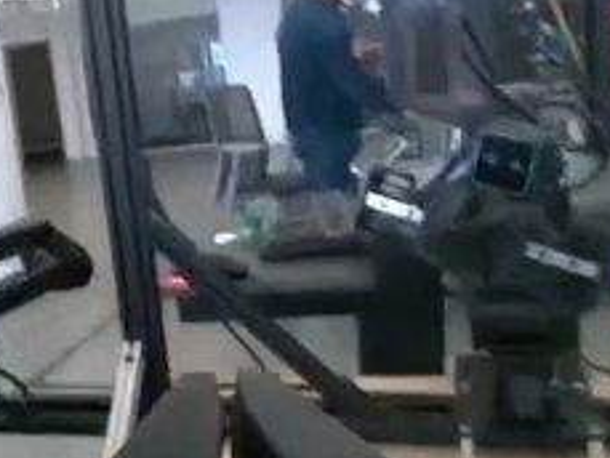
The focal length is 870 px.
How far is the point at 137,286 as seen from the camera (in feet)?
2.84

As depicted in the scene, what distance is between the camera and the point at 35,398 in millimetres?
977

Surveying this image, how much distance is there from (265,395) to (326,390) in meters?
0.78

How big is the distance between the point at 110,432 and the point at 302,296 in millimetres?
483

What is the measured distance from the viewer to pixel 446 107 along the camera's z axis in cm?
130.4

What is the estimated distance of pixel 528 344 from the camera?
0.83 m

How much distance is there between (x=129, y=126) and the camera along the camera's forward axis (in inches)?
33.04

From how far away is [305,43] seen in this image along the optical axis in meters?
3.68

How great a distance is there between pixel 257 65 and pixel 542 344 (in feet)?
13.94

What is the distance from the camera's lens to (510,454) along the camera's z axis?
2.707ft

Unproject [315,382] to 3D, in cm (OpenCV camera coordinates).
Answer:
(0.7, 15.1, 86.1)

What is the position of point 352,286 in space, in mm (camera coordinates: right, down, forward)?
(62, 82, 1261)

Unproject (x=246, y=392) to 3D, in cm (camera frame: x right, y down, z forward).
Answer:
(-0.7, 1.8, 9.6)

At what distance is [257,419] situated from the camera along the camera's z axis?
3.53 inches

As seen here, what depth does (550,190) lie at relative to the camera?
688mm
